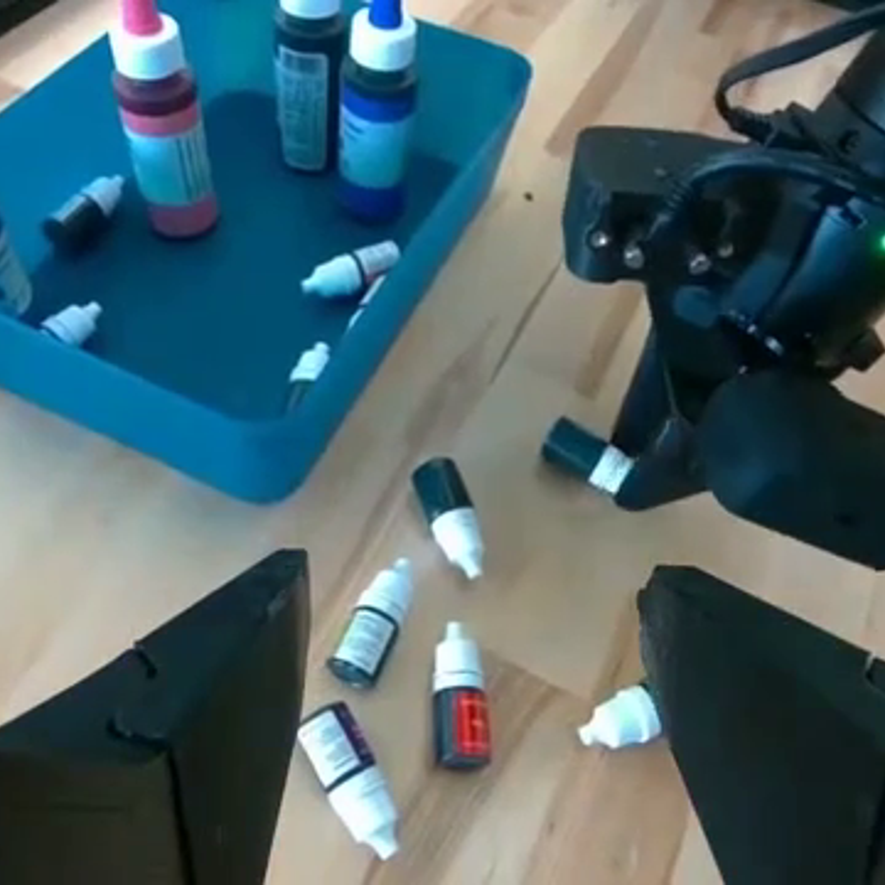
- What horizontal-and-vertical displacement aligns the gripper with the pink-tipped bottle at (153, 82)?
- Left by 12.0 cm, up by 8.8 cm
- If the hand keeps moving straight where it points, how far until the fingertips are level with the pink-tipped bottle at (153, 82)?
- 27.2 cm
